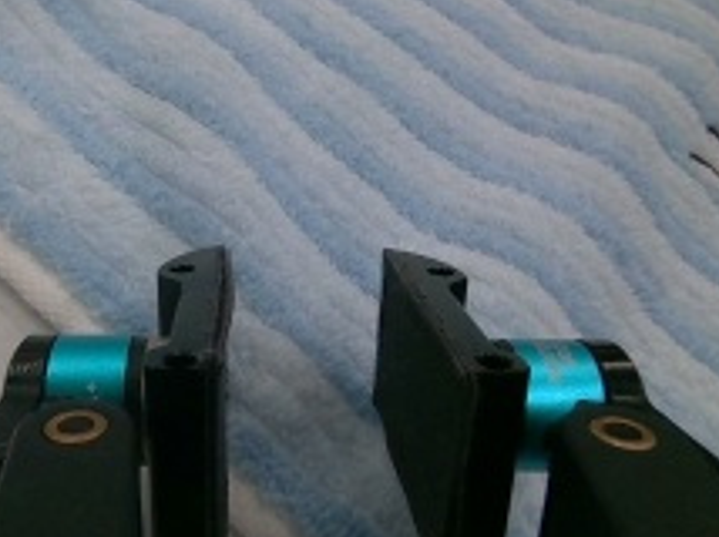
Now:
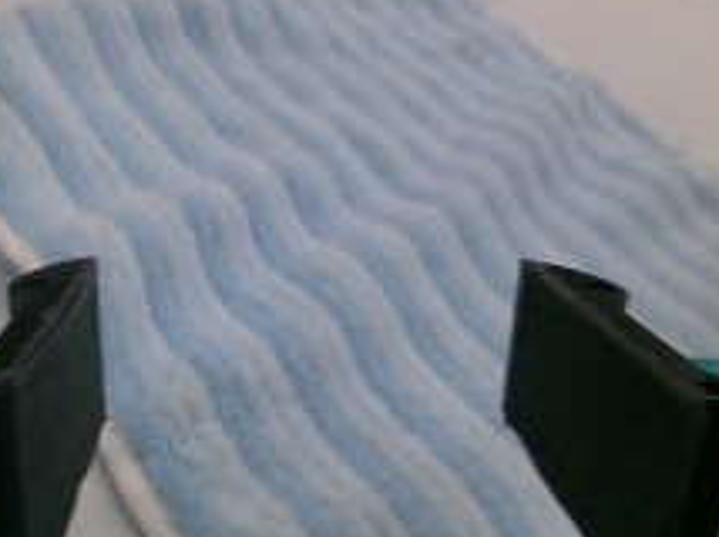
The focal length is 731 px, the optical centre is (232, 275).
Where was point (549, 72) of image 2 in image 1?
out of view
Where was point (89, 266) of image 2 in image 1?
on the gripper
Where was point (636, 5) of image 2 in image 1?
out of view
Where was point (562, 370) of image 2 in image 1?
on the gripper
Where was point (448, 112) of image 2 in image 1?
out of view
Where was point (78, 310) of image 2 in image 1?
on the gripper
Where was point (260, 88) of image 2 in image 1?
out of view
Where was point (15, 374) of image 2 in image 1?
on the gripper
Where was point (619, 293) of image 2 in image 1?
on the gripper
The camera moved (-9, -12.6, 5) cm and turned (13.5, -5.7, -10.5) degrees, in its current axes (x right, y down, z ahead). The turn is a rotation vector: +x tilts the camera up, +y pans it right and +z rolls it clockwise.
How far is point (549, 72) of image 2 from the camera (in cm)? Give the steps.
In image 1: out of view, so can't triangulate
Estimated depth: about 31.2 cm
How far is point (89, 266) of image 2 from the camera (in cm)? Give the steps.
In image 1: it moves with the camera, so can't triangulate
Estimated depth: about 9.6 cm
